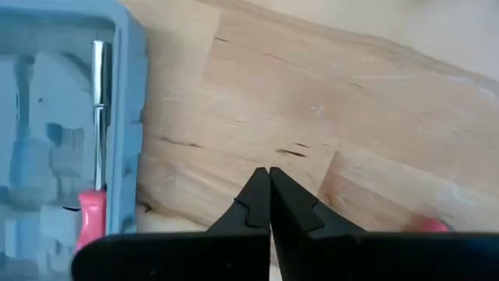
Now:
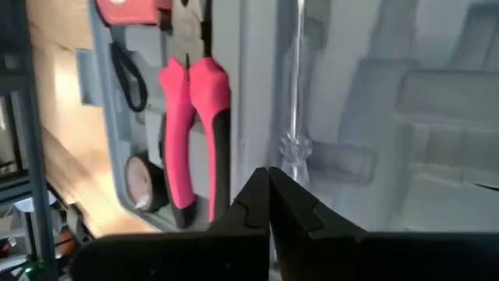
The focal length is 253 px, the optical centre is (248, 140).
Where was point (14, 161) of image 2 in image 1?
out of view
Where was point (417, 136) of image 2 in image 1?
[63, 170]
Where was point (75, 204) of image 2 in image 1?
out of view
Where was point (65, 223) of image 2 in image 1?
out of view
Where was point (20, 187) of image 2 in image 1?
out of view
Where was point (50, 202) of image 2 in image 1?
out of view
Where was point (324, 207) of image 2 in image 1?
on the gripper
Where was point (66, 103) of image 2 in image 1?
out of view
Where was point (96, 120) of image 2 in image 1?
out of view
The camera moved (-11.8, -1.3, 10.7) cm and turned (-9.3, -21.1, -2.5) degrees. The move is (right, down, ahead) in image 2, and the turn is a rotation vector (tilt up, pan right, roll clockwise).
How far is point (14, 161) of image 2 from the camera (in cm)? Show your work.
In image 1: out of view, so can't triangulate
Estimated depth: about 36.8 cm
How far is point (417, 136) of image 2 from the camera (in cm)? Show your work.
In image 1: (63, 170)
Lens distortion: small
Without the rotation = (63, 170) rotated by (9.3, 21.1, 2.5) degrees = (180, 122)
Disparity in x = 180 - 417 = -237 px
Pixels from centre = 180 - 248 = -68 px
Depth = (focal length * move right - pixels from centre * move ahead) / disparity = (253 * (-11.8) - (-68) * 10.7) / (-237) = (-2985.4 - (-727.6)) / (-237) = -2257.8 / (-237) = 9.5 cm
